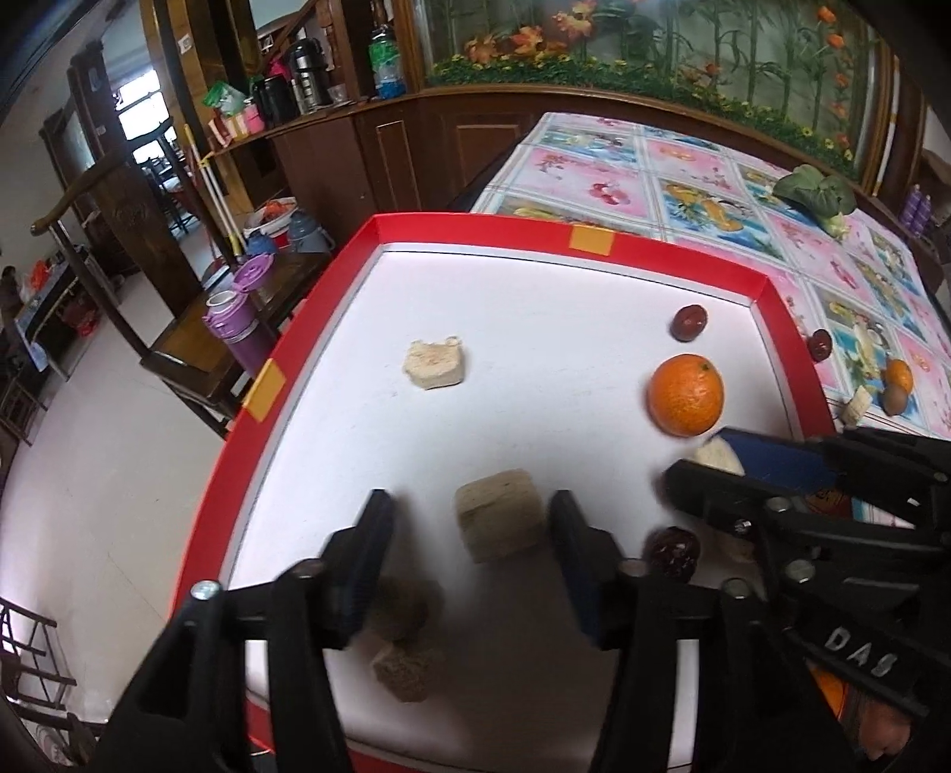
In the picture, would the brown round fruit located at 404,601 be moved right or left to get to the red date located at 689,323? right
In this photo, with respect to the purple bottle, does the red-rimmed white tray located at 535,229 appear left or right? right
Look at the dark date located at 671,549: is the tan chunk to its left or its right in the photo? left
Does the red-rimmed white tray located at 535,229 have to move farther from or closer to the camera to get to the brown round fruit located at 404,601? closer
